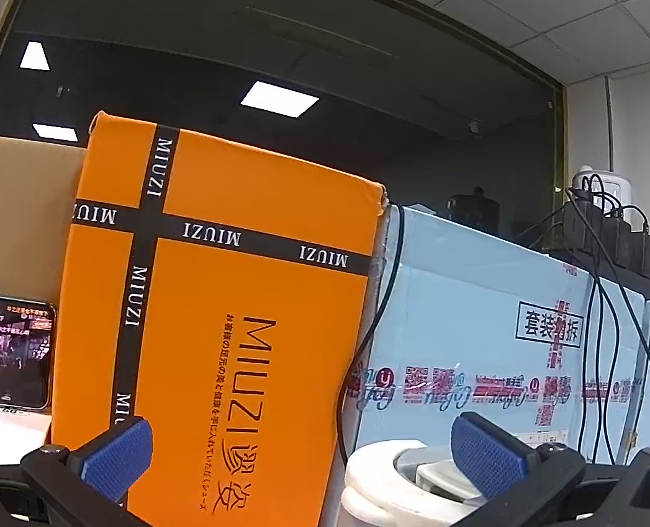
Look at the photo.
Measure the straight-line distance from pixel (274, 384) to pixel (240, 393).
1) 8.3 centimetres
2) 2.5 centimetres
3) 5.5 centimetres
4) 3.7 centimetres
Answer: 2
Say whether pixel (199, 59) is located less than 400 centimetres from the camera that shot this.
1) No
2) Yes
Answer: 2
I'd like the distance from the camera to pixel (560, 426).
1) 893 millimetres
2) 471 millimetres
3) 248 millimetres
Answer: 2
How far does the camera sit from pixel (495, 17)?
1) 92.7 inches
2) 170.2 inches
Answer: 1
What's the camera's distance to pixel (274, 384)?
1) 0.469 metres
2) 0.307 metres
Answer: 2
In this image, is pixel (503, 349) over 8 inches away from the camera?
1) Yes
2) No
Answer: 1
